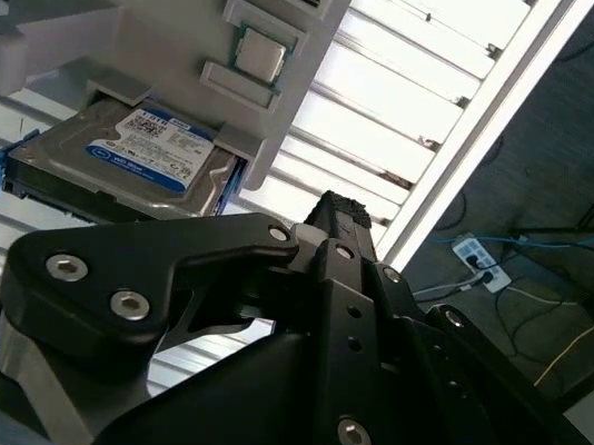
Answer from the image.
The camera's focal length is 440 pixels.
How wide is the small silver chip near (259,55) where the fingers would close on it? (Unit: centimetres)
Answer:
3.3 centimetres
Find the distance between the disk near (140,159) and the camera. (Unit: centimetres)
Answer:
26.4 centimetres
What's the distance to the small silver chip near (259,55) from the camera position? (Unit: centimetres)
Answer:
31.4 centimetres
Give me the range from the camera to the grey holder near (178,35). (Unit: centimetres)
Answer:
31.7 centimetres
